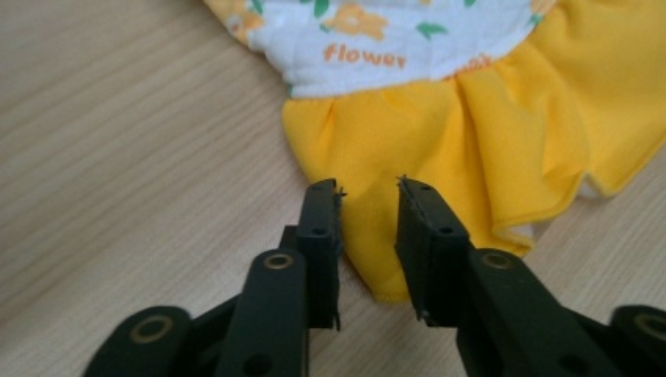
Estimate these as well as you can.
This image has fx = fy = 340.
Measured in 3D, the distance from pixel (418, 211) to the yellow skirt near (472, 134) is 56 millimeters.
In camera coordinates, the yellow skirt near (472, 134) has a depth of 121 millimeters.
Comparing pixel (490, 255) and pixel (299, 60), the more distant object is pixel (299, 60).
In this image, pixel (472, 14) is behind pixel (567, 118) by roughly 30 millimeters.
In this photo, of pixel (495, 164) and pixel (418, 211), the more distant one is pixel (495, 164).
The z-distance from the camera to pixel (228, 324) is 66 millimeters.
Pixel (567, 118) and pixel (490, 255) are 83 millimeters apart.
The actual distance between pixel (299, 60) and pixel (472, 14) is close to 81 millimeters.
